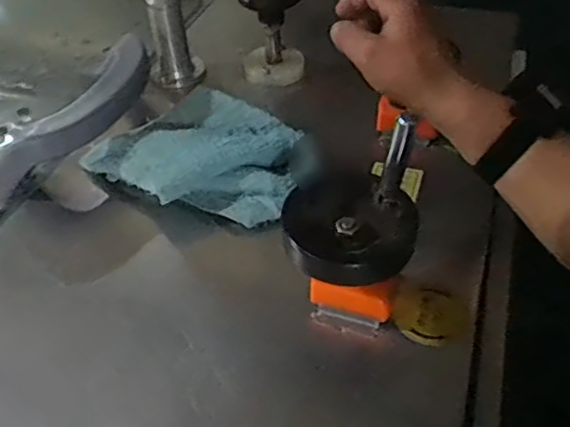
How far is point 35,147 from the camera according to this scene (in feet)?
1.834

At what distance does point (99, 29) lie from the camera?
34.68 inches

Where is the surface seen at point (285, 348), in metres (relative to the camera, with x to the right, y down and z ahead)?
(0.000, 0.105, 0.458)

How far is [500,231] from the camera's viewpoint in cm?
56.7

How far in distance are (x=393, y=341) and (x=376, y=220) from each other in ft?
0.318

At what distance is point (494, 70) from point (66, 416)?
2.370ft

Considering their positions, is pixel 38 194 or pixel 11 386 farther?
pixel 38 194

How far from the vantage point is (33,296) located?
0.486 m

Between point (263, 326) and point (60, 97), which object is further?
point (60, 97)

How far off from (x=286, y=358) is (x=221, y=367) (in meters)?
0.051

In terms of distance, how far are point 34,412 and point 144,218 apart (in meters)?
0.213

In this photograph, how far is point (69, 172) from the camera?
24.91 inches

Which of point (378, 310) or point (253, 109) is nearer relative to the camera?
point (378, 310)

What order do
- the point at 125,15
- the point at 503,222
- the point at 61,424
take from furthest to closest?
1. the point at 125,15
2. the point at 503,222
3. the point at 61,424

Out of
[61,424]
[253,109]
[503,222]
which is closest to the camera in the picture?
[61,424]

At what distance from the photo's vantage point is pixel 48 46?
87.2 centimetres

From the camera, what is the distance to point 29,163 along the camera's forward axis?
1.850 feet

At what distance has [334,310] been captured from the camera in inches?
18.45

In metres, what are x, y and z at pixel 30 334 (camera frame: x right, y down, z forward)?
(-0.198, 0.094, 0.460)

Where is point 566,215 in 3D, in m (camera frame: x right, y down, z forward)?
(0.215, 0.002, 0.449)

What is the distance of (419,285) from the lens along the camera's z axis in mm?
488

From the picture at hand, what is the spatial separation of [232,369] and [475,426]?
0.188m

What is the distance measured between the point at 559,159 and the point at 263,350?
0.875ft
